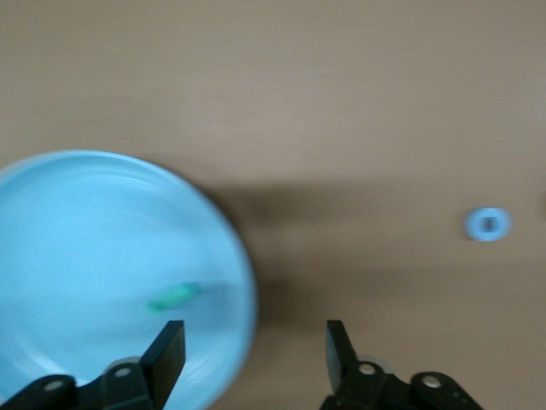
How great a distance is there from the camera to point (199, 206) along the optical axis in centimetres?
21.0

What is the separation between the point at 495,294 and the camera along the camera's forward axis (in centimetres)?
24.4

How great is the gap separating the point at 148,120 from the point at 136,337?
0.505 feet

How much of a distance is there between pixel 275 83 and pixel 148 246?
141 millimetres

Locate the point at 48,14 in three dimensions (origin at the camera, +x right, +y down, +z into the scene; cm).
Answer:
(-14.5, -12.4, 20.9)

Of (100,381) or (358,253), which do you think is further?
(358,253)

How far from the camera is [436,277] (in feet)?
0.789

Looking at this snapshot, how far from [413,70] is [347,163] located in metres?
0.075

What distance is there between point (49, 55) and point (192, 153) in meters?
0.111

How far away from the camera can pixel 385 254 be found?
0.778 feet

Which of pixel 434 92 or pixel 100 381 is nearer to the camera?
pixel 100 381

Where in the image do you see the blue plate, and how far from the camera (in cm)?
[77,221], 22.4 cm

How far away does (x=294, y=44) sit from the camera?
21.5 cm

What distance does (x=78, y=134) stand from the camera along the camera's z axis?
0.724ft

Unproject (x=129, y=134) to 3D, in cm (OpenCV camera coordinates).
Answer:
(-9.8, -5.0, 22.1)

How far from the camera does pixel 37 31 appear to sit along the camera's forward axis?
211mm

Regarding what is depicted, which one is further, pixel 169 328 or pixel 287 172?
pixel 287 172

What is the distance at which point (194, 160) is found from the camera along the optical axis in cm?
22.4
